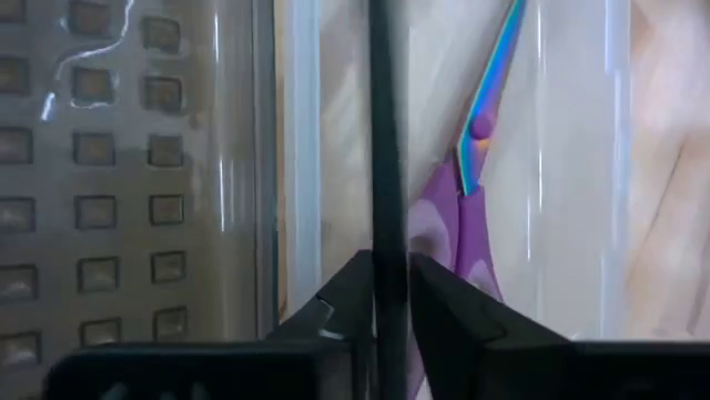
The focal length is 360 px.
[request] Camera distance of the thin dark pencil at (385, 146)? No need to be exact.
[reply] 128 millimeters
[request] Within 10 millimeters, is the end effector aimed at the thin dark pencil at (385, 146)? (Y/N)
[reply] N
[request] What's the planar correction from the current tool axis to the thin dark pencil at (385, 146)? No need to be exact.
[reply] left 1 millimeter; up 31 millimeters
